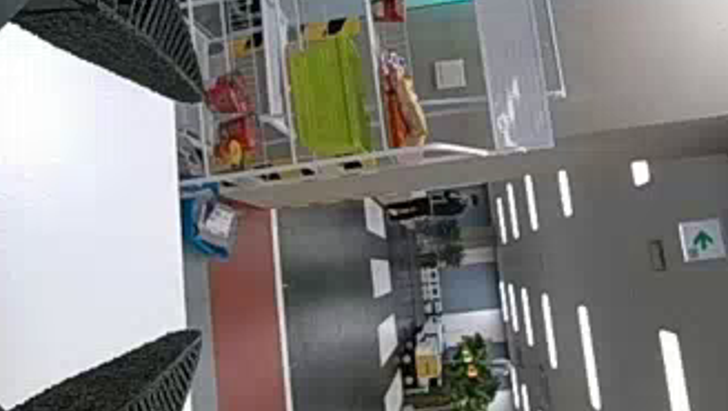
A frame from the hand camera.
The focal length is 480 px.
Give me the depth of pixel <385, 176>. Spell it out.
Two hundred forty centimetres.
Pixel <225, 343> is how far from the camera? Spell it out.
Two hundred twenty-seven centimetres.
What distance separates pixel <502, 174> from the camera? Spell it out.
Two hundred fifty-eight centimetres.
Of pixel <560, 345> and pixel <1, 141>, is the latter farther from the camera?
Nope.
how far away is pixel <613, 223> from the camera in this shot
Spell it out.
Four hundred fifty-nine centimetres.
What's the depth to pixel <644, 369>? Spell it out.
Four hundred seventeen centimetres.
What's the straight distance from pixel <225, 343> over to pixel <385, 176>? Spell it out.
One hundred ten centimetres.
